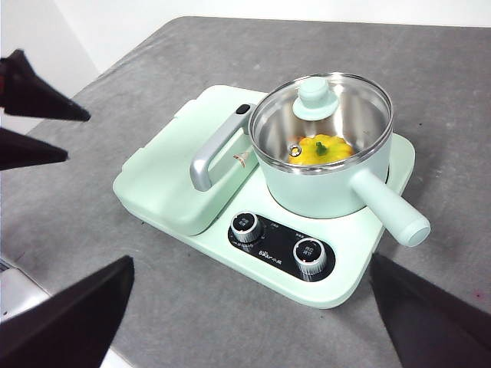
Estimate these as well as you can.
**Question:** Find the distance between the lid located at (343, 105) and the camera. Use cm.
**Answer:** 40.2 cm

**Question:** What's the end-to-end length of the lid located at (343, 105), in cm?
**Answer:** 15.5 cm

